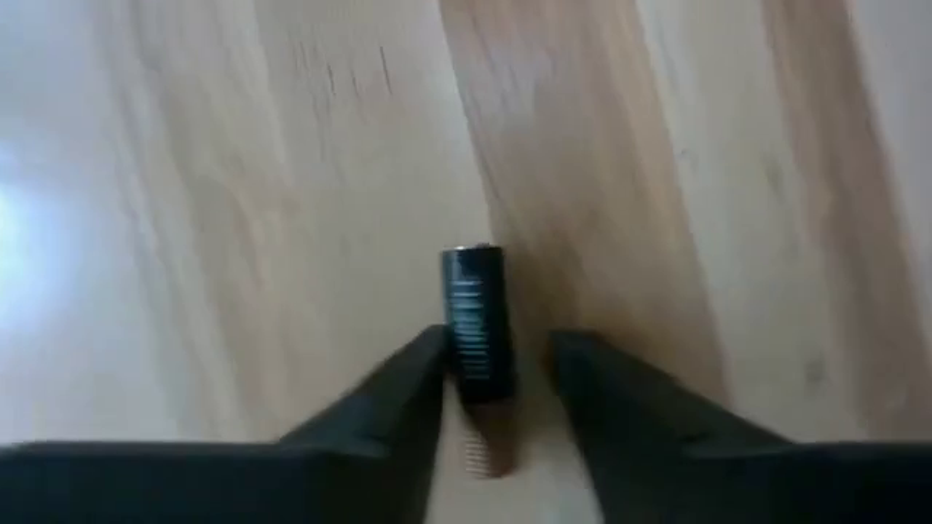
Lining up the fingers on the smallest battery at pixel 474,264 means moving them 1 centimeter left and 3 centimeters up.
